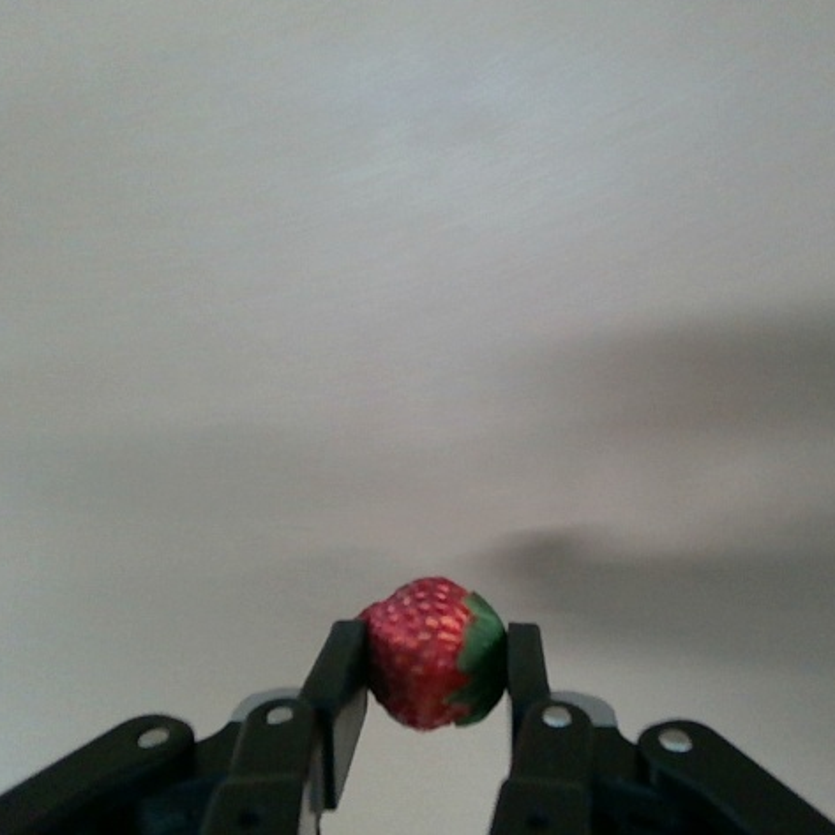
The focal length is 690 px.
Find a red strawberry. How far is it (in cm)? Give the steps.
Position in the image: (438, 662)
Edges: (423, 578), (448, 722)
Size in pixels = √((448 - 423)² + (722 - 578)²) = 146 px
Real size ≈ 3.1 cm
Distance from the camera = focal length · real size / size in pixels = 690 · 3.1 / 146 = 14.7 cm
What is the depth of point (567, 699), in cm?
13.3
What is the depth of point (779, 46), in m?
0.165
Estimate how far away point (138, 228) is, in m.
0.216
